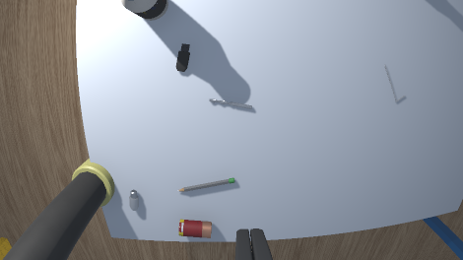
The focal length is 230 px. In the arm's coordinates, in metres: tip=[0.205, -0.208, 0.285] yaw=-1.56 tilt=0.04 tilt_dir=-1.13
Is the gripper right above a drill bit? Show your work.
Drill bit: at (231, 103)
Where the gripper would land: (226, 111)
Error right in the picture ≈ 0.008 m
Error up in the picture ≈ 0.013 m
Picture right, in the arm's axes = (cos(yaw), sin(yaw)) = (cos(-1.56), sin(-1.56)) = (0.011, -1.000)
Picture up, in the arm's axes = (-sin(yaw), cos(yaw)) = (1.000, 0.011)
Move = error right × picture right + error up × picture up = 0.008 × (0.011, -1.000) + 0.013 × (1.000, 0.011) = (0.013, -0.008) m
Goal = tip + move = (0.205, -0.208) + (0.013, -0.008) = (0.218, -0.216) m
Distance to move = √(0.013² + (-0.008)²) = 0.015 m
Lined up (within 0.02 m)? 0.015 < 0.02, so yes
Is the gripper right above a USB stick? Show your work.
USB stick: at (183, 58)
Where the gripper would land: (226, 111)
Error right in the picture ≈ -0.063 m
Error up in the picture ≈ 0.086 m
Picture right, in the arm's axes = (cos(yaw), sin(yaw)) = (cos(-1.56), sin(-1.56)) = (0.011, -1.000)
Picture up, in the arm's axes = (-sin(yaw), cos(yaw)) = (1.000, 0.011)
Move = error right × picture right + error up × picture up = -0.063 × (0.011, -1.000) + 0.086 × (1.000, 0.011) = (0.085, 0.064) m
Goal = tip + move = (0.205, -0.208) + (0.085, 0.064) = (0.290, -0.144) m
Distance to move = √(0.085² + 0.064²) = 0.106 m
Lined up (within 0.02 m)? 0.106 ≥ 0.02, so no
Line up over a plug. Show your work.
Plug: at (134, 200)
Where the gripper would land: (226, 111)
Error right in the picture ≈ -0.173 m
Error up in the picture ≈ -0.152 m
Picture right, in the arm's axes = (cos(yaw), sin(yaw)) = (cos(-1.56), sin(-1.56)) = (0.011, -1.000)
Picture up, in the arm's axes = (-sin(yaw), cos(yaw)) = (1.000, 0.011)
Move = error right × picture right + error up × picture up = -0.173 × (0.011, -1.000) + (-0.152) × (1.000, 0.011) = (-0.154, 0.171) m
Goal = tip + move = (0.205, -0.208) + (-0.154, 0.171) = (0.051, -0.037) m
Distance to move = √((-0.154)² + 0.171²) = 0.230 m
Already lined up (within 0.02 m)? 0.230 ≥ 0.02, so no
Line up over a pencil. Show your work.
Pencil: at (208, 185)
Where the gripper would land: (226, 111)
Error right in the picture ≈ -0.033 m
Error up in the picture ≈ -0.129 m
Picture right, in the arm's axes = (cos(yaw), sin(yaw)) = (cos(-1.56), sin(-1.56)) = (0.011, -1.000)
Picture up, in the arm's axes = (-sin(yaw), cos(yaw)) = (1.000, 0.011)
Move = error right × picture right + error up × picture up = -0.033 × (0.011, -1.000) + (-0.129) × (1.000, 0.011) = (-0.129, 0.032) m
Goal = tip + move = (0.205, -0.208) + (-0.129, 0.032) = (0.076, -0.176) m
Distance to move = √((-0.129)² + 0.032²) = 0.133 m
Already lined up (within 0.02 m)? 0.133 ≥ 0.02, so no
